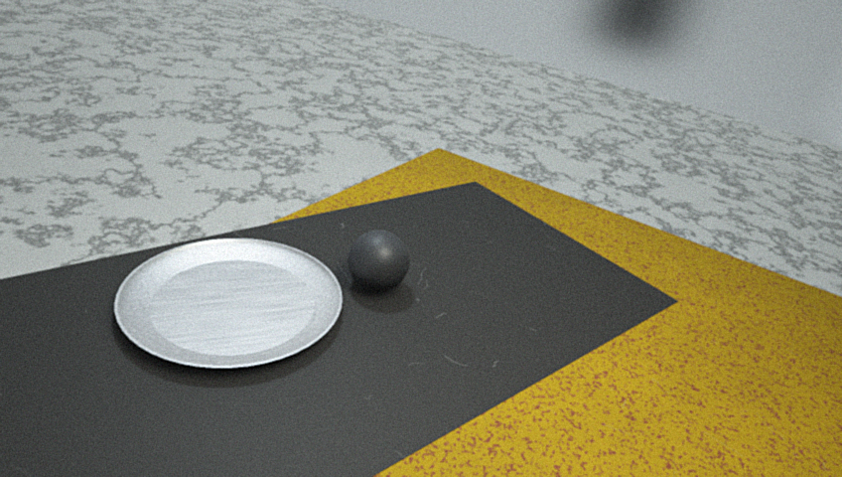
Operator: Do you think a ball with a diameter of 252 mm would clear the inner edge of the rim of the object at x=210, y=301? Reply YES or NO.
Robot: NO
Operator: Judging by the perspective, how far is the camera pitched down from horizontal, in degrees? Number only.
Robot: 29
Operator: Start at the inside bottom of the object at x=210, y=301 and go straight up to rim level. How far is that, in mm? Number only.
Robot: 10
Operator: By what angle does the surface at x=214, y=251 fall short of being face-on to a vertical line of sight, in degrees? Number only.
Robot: 21
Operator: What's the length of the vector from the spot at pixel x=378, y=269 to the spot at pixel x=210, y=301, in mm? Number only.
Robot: 142
